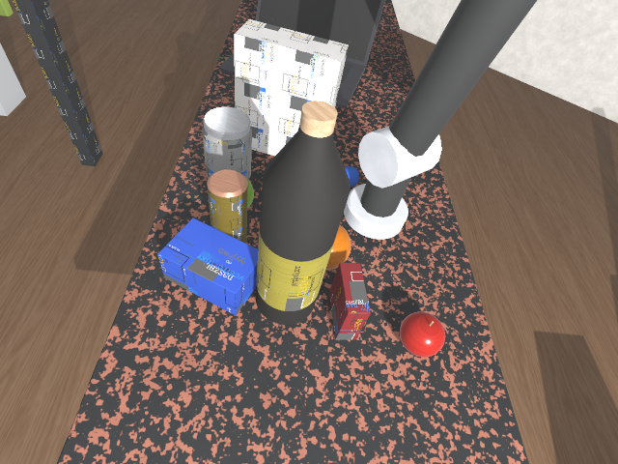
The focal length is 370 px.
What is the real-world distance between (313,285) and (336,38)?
2.647ft

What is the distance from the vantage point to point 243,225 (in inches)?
21.43

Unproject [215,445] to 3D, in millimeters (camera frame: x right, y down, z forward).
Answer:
(-104, 238, 417)

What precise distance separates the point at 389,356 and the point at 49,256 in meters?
1.508

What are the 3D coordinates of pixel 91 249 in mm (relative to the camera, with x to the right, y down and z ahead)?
(-897, 74, 1536)

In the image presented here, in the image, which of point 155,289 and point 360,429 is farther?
point 155,289

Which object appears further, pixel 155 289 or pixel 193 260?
pixel 155 289

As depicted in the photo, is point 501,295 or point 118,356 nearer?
point 118,356

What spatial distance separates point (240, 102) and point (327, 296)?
1.250 feet

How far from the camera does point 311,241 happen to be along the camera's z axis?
0.377m

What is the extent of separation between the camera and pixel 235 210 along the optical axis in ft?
1.652

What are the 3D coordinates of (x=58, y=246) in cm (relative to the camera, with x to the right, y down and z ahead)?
(-102.5, 5.7, 152.6)

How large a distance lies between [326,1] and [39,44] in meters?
1.128

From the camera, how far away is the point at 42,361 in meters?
1.243

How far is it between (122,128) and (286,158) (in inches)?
80.51

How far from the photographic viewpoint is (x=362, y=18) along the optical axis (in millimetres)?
969

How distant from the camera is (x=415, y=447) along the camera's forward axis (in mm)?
445

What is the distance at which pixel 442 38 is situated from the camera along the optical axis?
41.2 cm

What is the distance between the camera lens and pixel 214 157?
2.021 ft

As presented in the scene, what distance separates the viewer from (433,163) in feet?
1.845

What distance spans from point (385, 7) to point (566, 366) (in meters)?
1.564

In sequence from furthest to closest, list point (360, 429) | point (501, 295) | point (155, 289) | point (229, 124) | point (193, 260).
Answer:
point (501, 295) > point (229, 124) > point (155, 289) > point (193, 260) > point (360, 429)

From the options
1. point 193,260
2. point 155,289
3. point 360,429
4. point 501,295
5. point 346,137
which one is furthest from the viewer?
point 501,295
